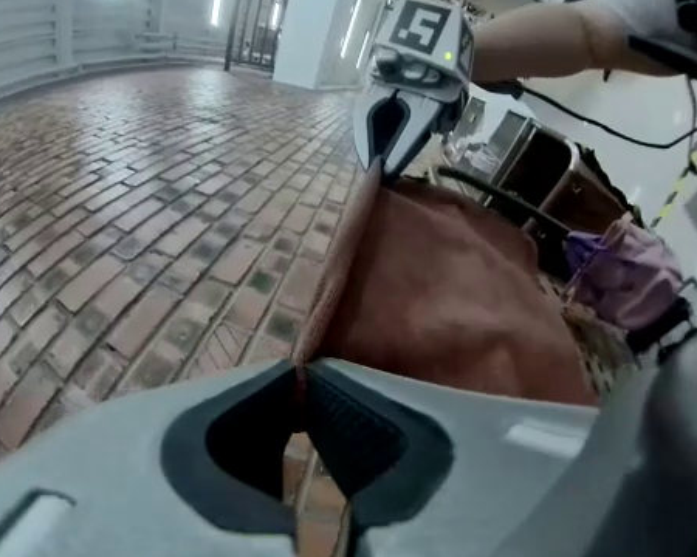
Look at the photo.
Between the surface at (x=177, y=107) and the surface at (x=326, y=194), which is at greater depth?
Answer: The surface at (x=177, y=107).
The surface at (x=181, y=115) closer than 50 centimetres to the lens? Return a boolean.
Answer: False
Distance of the surface at (x=243, y=75) from the lens? A rough figure will do. Write numbers in words.
Answer: Two hundred nineteen centimetres.
